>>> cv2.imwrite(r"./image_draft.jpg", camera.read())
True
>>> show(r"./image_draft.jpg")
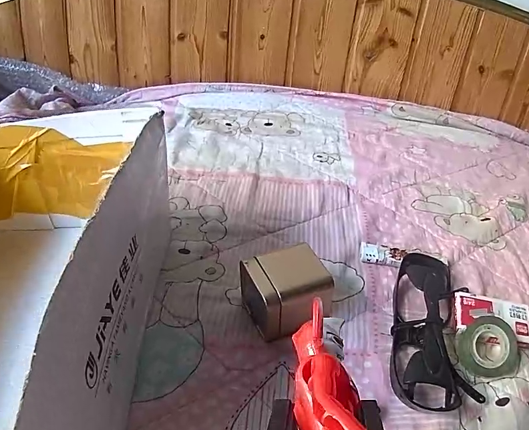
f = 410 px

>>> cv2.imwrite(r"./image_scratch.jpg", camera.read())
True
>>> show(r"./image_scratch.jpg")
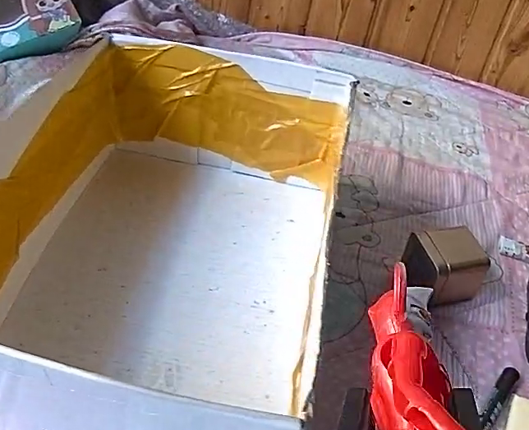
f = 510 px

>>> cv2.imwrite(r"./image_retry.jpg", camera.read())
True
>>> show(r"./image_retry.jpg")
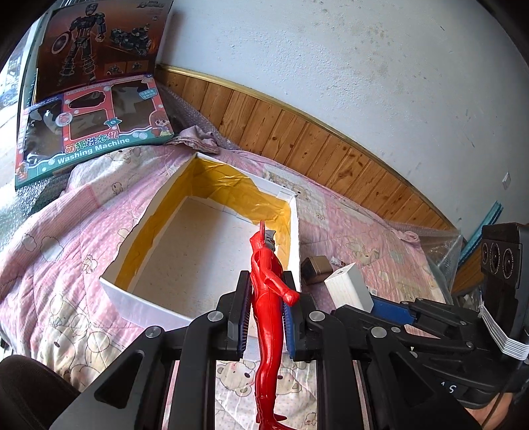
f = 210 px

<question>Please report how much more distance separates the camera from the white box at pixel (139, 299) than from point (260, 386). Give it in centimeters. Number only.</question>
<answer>8.2</answer>
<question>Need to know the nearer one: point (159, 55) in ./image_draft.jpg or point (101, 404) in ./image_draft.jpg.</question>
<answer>point (101, 404) in ./image_draft.jpg</answer>
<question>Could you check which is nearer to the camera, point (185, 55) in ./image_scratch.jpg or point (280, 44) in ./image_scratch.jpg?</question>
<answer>point (185, 55) in ./image_scratch.jpg</answer>
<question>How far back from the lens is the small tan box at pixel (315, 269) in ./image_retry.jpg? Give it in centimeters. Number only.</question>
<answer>39.5</answer>
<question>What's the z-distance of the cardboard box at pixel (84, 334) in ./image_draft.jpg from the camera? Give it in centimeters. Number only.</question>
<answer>17.7</answer>
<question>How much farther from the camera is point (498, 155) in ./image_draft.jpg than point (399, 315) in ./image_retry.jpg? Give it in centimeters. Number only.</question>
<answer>43.3</answer>
